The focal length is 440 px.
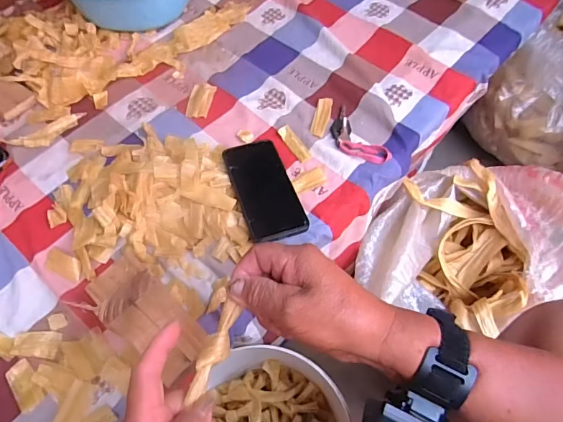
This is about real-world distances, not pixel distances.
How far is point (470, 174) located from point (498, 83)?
24.7cm

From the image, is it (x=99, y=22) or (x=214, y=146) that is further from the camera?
(x=99, y=22)

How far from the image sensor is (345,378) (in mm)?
650

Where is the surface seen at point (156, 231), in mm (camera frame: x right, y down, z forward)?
(-163, 27, 571)

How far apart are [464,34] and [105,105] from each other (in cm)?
60.1

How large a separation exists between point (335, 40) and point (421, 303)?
1.464 ft

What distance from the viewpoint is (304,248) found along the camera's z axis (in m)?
0.340

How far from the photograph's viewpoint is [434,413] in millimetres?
312

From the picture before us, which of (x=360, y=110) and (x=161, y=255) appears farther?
(x=360, y=110)

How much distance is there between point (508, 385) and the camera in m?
0.291

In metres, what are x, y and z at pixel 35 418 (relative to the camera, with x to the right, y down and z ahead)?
(-0.265, 0.223, 0.470)

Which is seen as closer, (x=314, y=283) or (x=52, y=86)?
(x=314, y=283)

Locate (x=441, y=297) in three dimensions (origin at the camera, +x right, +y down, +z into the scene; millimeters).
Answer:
(258, 139, 702)

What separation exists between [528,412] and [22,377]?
499 mm

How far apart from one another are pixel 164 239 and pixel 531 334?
422 millimetres

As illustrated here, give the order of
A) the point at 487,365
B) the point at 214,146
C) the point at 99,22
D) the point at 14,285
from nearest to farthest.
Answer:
the point at 487,365, the point at 14,285, the point at 214,146, the point at 99,22

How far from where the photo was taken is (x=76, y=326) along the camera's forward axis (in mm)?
520

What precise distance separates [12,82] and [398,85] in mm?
616

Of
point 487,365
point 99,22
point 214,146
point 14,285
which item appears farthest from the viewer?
point 99,22

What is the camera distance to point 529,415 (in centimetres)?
28.4

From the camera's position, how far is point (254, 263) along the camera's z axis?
34.5 cm

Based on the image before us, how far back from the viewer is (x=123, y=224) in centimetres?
56.3

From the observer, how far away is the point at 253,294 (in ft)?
1.081
